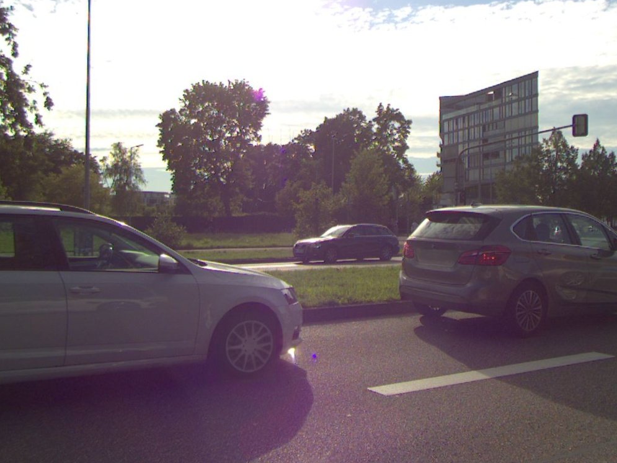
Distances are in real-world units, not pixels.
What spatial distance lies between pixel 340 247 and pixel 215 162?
186 ft

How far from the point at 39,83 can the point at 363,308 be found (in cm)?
1847

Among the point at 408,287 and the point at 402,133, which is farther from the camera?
the point at 402,133

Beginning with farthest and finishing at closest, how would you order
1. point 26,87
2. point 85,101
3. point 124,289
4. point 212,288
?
point 85,101 → point 26,87 → point 212,288 → point 124,289

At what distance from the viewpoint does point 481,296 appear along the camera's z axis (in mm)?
7250

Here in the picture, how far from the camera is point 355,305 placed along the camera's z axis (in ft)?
28.5

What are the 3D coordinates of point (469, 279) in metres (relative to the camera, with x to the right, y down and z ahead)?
(1.91, 0.55, 7.35)

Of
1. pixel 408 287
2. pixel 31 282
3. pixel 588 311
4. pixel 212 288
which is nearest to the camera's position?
pixel 31 282

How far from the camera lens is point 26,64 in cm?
2209

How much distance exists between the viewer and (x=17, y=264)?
14.4 ft

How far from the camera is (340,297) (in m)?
8.82

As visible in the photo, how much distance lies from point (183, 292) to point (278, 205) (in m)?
68.8

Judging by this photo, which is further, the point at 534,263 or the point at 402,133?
the point at 402,133

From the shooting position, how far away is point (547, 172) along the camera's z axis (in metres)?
78.0

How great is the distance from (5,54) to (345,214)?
25.1m

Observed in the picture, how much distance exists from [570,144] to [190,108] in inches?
1936

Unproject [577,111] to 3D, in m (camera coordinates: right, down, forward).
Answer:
(12.34, -5.30, 28.23)

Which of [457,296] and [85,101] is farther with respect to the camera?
[85,101]

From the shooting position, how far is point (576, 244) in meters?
7.93

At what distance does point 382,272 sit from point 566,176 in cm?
7138

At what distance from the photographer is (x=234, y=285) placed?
207 inches

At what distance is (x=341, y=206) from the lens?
40017 mm

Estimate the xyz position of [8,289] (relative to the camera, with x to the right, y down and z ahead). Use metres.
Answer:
(-2.11, 0.39, 4.26)
